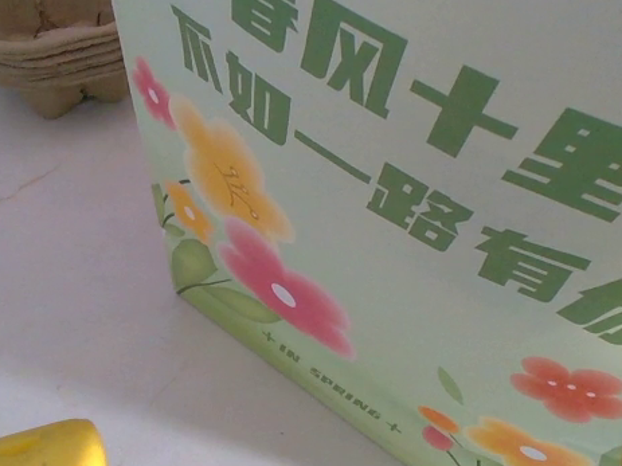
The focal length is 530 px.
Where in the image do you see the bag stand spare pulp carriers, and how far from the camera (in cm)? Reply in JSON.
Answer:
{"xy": [24, 22], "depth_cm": 37.6}

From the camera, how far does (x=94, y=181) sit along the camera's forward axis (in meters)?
0.346

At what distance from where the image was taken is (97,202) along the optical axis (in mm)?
336

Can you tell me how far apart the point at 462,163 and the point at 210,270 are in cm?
15.7

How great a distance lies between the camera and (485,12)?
0.082 meters

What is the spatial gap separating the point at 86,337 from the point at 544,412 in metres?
0.229

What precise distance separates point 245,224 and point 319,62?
0.083m

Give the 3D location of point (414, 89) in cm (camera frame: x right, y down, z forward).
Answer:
(2.0, -2.7, 9.9)

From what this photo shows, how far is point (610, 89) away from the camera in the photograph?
3.06 inches

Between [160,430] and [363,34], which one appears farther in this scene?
[160,430]

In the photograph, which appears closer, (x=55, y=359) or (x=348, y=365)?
(x=348, y=365)

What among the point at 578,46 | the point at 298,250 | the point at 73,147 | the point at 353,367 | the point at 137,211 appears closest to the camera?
the point at 578,46

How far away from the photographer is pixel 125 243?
0.319 meters

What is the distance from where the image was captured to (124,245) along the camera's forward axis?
31.9cm

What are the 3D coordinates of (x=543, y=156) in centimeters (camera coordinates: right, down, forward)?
(4.1, -1.4, 9.1)

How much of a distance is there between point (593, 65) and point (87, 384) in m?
0.263

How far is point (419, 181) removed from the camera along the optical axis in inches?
4.47

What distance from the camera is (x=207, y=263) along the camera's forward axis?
23.5 cm
